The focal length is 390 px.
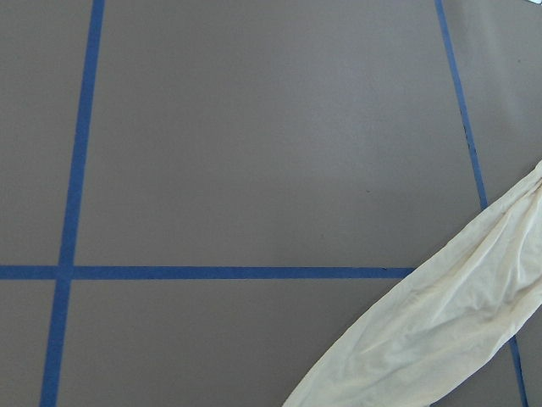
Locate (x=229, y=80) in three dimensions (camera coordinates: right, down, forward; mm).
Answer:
(-40, -119, 374)

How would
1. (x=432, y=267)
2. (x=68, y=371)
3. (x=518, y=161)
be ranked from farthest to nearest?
(x=518, y=161)
(x=432, y=267)
(x=68, y=371)

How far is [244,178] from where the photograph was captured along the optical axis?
34.8 cm

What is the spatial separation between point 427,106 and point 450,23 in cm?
14.8

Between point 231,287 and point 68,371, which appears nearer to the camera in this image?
point 68,371

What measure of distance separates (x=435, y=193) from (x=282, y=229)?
0.177 metres

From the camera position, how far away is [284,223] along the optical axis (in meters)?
0.346

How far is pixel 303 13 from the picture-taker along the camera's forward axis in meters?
0.431

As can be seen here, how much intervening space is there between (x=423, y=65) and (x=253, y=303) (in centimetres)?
34.6

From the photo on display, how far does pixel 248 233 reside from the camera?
13.12 inches

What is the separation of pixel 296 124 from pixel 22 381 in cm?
29.8

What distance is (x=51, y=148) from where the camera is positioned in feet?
1.000

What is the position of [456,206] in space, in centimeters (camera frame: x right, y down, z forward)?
(19.4, 0.1, 41.3)

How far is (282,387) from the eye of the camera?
30.3cm

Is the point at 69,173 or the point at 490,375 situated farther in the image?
the point at 490,375

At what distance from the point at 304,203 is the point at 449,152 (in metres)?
0.191

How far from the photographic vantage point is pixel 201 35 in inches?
15.00

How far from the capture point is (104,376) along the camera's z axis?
270mm

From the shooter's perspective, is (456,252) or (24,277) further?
(456,252)

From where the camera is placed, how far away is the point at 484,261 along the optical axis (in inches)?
15.40

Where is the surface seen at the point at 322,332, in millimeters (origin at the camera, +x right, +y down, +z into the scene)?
(42, 105, 326)

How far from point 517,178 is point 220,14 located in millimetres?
378

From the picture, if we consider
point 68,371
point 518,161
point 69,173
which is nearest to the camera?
point 68,371
